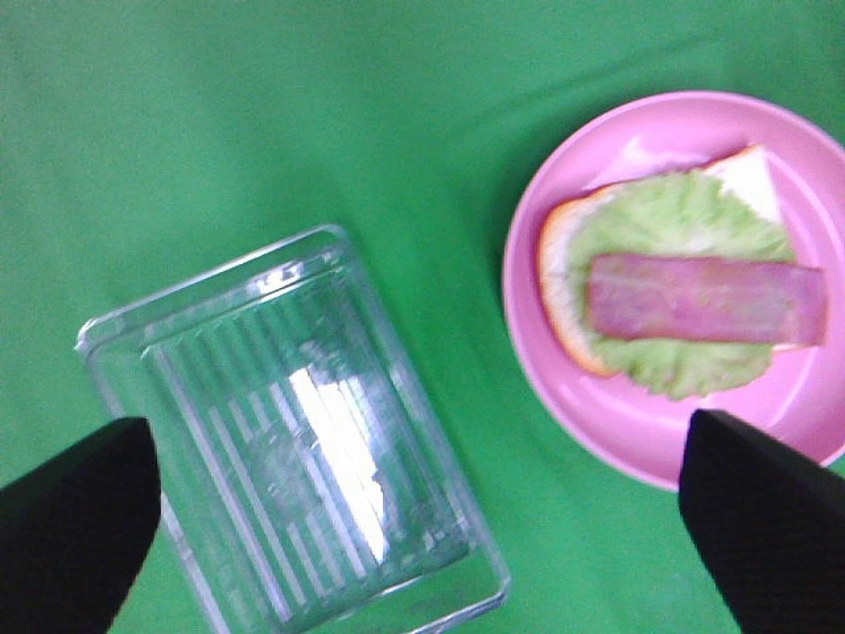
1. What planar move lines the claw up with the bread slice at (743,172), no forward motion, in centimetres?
right 16.8, then up 0.9
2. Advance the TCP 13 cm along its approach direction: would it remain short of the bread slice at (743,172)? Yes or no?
Yes
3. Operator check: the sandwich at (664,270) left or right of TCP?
right
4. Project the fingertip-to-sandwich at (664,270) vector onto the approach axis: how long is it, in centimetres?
20.6
